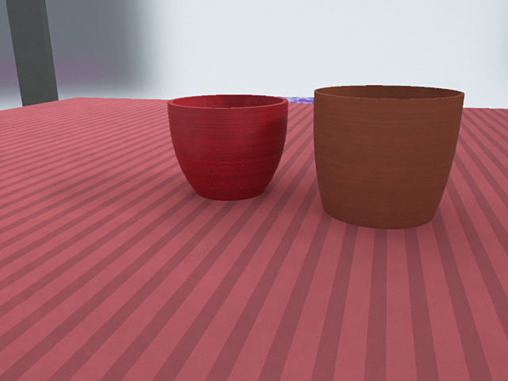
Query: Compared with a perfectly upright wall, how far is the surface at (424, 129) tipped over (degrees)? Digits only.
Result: 1
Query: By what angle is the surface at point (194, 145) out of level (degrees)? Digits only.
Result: 83
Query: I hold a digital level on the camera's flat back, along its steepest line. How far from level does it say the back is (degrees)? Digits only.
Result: 72
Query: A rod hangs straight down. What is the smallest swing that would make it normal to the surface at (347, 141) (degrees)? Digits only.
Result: 87
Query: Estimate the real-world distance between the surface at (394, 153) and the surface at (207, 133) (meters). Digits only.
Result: 0.099
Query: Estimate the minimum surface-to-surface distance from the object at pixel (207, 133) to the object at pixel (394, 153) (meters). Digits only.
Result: 0.019
